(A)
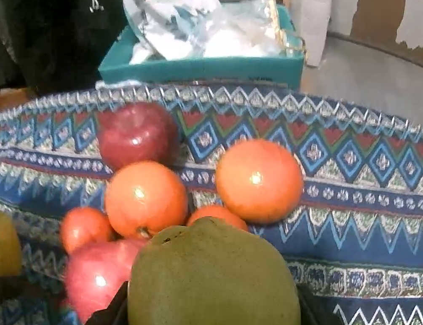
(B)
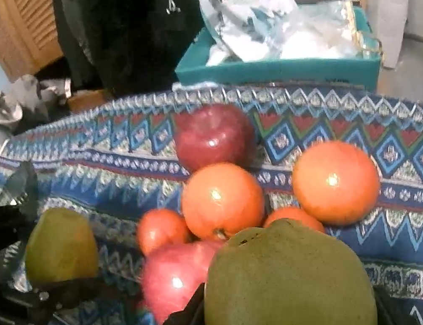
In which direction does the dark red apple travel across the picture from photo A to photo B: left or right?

right

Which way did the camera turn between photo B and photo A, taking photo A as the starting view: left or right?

left

